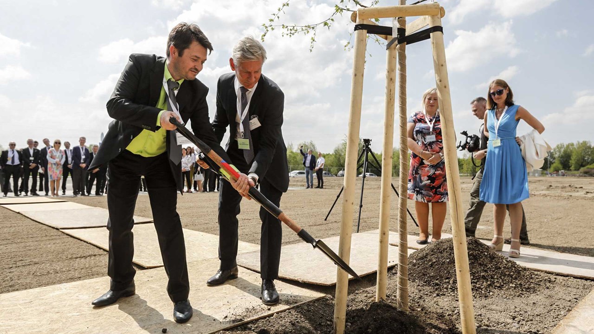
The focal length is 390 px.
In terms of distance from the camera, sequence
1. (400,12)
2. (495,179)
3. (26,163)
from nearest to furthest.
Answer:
(400,12), (495,179), (26,163)

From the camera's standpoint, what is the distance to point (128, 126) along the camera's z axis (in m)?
2.67

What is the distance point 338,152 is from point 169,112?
7092 cm

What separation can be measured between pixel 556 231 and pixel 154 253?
636 cm

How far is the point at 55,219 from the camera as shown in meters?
7.22

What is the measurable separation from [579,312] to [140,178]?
328 centimetres

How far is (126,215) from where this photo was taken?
285cm

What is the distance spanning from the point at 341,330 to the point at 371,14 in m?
1.84

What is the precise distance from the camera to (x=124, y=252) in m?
2.89

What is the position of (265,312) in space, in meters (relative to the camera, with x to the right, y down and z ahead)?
(-0.21, 0.99, 2.66)

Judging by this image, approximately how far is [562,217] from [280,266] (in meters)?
7.79

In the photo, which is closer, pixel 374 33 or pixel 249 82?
pixel 374 33

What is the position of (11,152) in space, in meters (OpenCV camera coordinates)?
(-10.71, -0.53, 14.58)

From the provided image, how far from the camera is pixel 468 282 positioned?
211 cm

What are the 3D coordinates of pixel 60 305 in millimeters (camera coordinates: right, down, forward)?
(-1656, 973, 2723)

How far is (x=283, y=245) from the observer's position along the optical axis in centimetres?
513

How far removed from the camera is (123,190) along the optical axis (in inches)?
110

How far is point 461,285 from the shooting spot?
6.94 feet

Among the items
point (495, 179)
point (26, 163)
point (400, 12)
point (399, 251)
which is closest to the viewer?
point (400, 12)

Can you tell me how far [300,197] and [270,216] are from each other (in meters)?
11.5

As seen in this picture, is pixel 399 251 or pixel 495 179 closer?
pixel 399 251

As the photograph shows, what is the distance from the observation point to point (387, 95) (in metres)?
2.52

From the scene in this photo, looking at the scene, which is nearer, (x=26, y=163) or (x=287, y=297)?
(x=287, y=297)
